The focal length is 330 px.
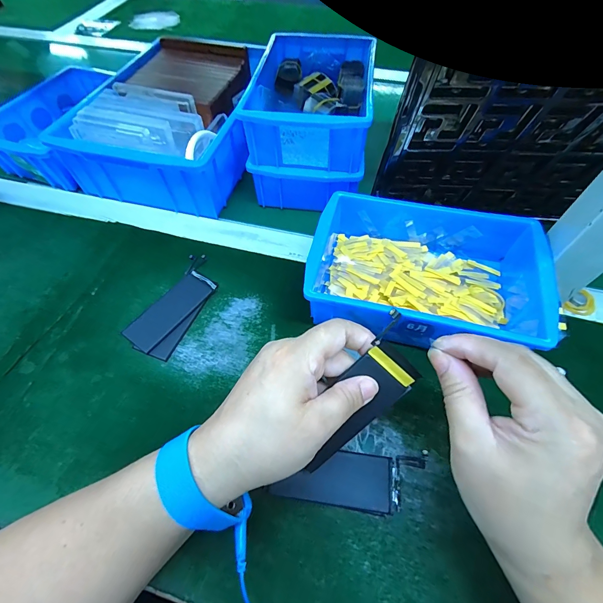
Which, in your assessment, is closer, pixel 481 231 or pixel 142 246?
pixel 481 231

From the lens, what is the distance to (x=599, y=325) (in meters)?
0.32

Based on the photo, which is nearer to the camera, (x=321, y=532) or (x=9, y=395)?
(x=321, y=532)

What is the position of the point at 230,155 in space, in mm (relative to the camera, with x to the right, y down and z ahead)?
(-88, -182, 406)

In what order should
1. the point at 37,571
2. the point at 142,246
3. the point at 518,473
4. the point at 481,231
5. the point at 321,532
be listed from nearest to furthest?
the point at 518,473 → the point at 37,571 → the point at 321,532 → the point at 481,231 → the point at 142,246

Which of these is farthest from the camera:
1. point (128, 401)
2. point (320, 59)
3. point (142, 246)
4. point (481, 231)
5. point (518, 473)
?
point (320, 59)

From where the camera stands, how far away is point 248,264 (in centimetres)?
36.5

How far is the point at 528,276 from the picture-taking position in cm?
29.0

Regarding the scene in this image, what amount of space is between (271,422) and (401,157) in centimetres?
25.7

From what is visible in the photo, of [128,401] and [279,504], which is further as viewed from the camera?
[128,401]

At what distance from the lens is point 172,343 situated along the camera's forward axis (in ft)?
1.03

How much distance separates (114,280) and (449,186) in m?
0.37

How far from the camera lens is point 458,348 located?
7.07 inches

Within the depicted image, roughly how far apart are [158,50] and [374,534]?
2.218ft

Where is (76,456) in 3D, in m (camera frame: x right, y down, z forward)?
(-0.182, 0.125, 0.263)

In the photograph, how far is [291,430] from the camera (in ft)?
0.54

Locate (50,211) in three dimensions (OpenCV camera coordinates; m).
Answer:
(-0.322, -0.115, 0.420)

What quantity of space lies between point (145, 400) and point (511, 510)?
0.887 feet

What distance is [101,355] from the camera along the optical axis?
0.31 metres

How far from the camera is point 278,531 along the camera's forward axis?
233mm

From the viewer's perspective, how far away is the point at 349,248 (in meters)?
0.35

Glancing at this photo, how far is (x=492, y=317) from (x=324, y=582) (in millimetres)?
258

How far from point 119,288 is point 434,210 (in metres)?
0.34
